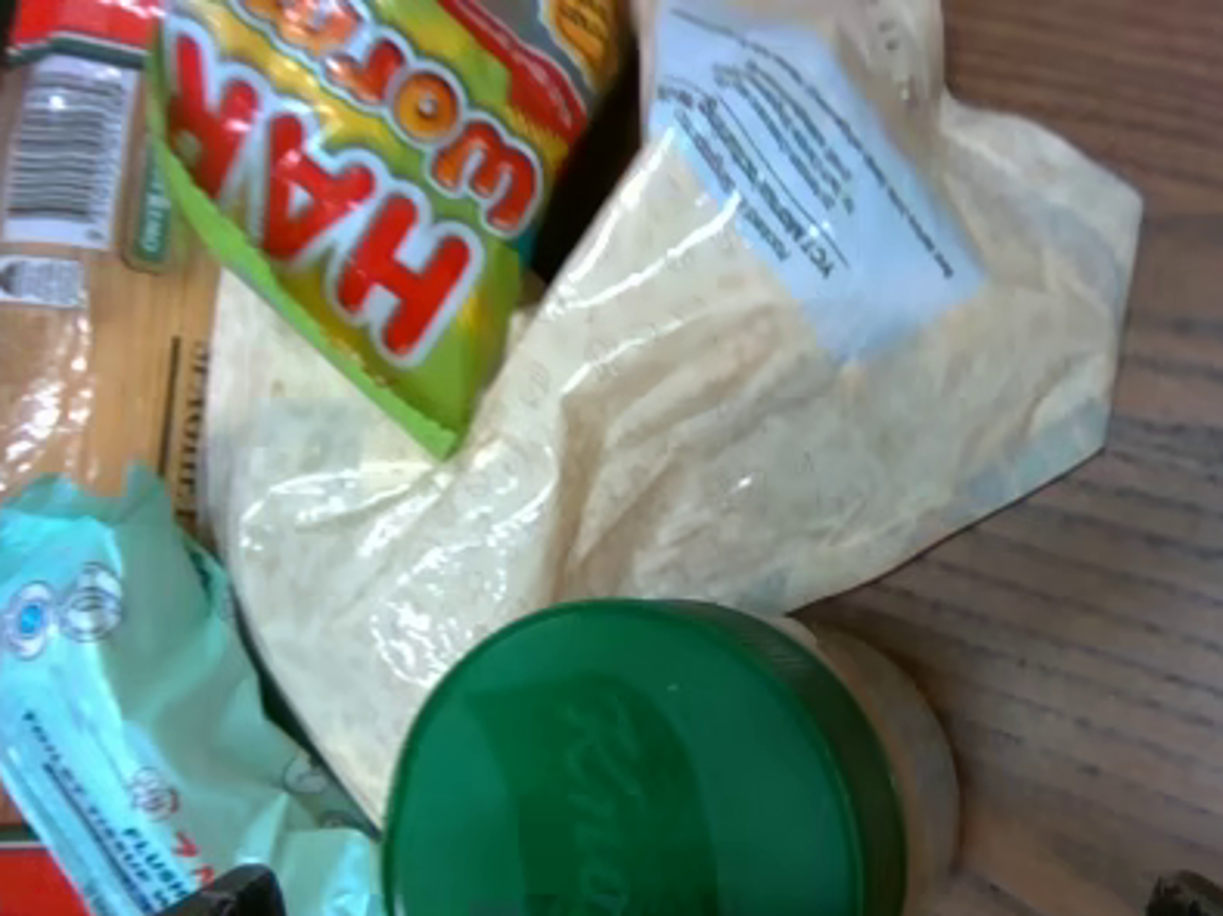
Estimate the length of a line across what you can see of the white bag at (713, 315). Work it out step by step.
True size ~ 17.7 cm
Edge pixels: (236, 581), (1044, 132)
Size in the image = sqrt((1044 - 236)**2 + (581 - 132)**2) = 924 px
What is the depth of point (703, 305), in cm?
16.0
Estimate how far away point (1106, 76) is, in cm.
19.5
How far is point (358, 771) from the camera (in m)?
0.199
